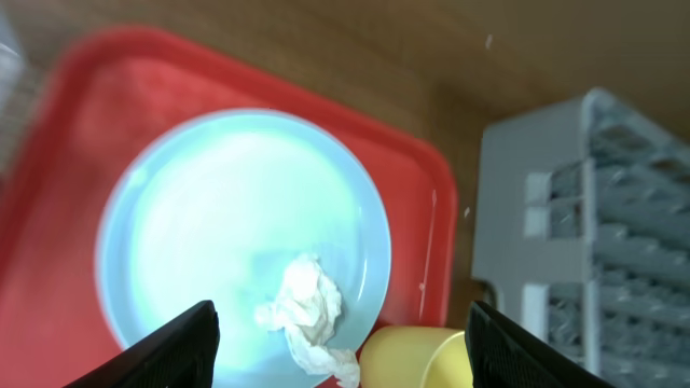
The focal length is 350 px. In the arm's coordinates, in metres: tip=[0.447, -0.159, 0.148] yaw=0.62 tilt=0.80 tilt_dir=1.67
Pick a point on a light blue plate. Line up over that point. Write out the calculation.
Light blue plate: at (245, 192)
Where the gripper would land: (238, 290)
Gap right in the image ≈ 0.000 m
Gap up in the image ≈ 0.066 m
Image right, in the arm's axes = (cos(yaw), sin(yaw)) = (cos(0.62), sin(0.62)) = (0.814, 0.581)
Image up, in the arm's axes = (-sin(yaw), cos(yaw)) = (-0.581, 0.814)
Move = gap right × image right + gap up × image up = 0.000 × (0.814, 0.581) + 0.066 × (-0.581, 0.814) = (-0.038, 0.054) m
New position = tip + move = (0.447, -0.159) + (-0.038, 0.054) = (0.409, -0.105) m
Length of the move = √((-0.038)² + 0.054²) = 0.066 m
Lined up to begin with (within 0.02 m)? 0.066 ≥ 0.02, so no
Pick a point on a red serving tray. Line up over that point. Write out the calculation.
Red serving tray: at (137, 81)
Where the gripper would land: (238, 290)
Gap right in the image ≈ -0.073 m
Gap up in the image ≈ 0.132 m
Image right, in the arm's axes = (cos(yaw), sin(yaw)) = (cos(0.62), sin(0.62)) = (0.814, 0.581)
Image up, in the arm's axes = (-sin(yaw), cos(yaw)) = (-0.581, 0.814)
Move = gap right × image right + gap up × image up = -0.073 × (0.814, 0.581) + 0.132 × (-0.581, 0.814) = (-0.136, 0.065) m
New position = tip + move = (0.447, -0.159) + (-0.136, 0.065) = (0.311, -0.094) m
Length of the move = √((-0.136)² + 0.065²) = 0.151 m
Lined up to begin with (within 0.02 m)? 0.151 ≥ 0.02, so no
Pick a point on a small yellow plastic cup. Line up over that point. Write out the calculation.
Small yellow plastic cup: at (413, 357)
Where the gripper would land: (238, 290)
Gap right in the image ≈ 0.091 m
Gap up in the image ≈ -0.036 m
Image right, in the arm's axes = (cos(yaw), sin(yaw)) = (cos(0.62), sin(0.62)) = (0.814, 0.581)
Image up, in the arm's axes = (-sin(yaw), cos(yaw)) = (-0.581, 0.814)
Move = gap right × image right + gap up × image up = 0.091 × (0.814, 0.581) + (-0.036) × (-0.581, 0.814) = (0.095, 0.024) m
New position = tip + move = (0.447, -0.159) + (0.095, 0.024) = (0.542, -0.135) m
Length of the move = √(0.095² + 0.024²) = 0.098 m
Lined up to begin with (within 0.02 m)? 0.098 ≥ 0.02, so no
